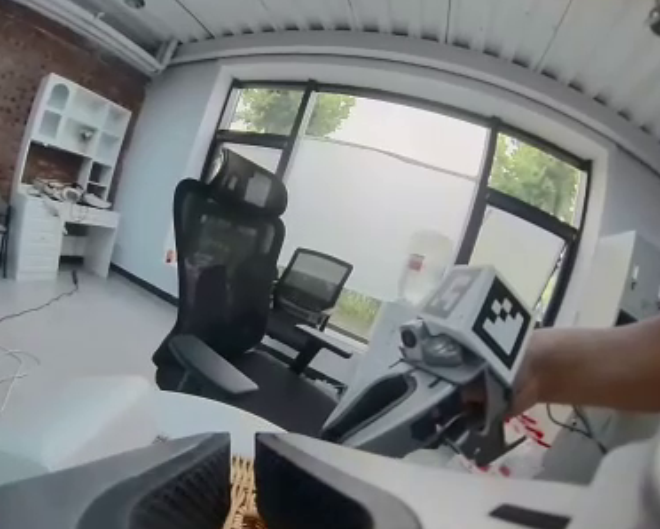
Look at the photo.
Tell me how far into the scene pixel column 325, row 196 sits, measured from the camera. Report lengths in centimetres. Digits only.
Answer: 247.9
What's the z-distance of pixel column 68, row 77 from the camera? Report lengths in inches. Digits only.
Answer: 61.4
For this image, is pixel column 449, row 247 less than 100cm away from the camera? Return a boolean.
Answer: False
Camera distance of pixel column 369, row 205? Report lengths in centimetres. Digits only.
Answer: 241.0
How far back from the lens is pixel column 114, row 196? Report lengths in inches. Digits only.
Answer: 99.5
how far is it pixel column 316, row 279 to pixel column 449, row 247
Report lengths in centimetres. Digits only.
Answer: 93.5
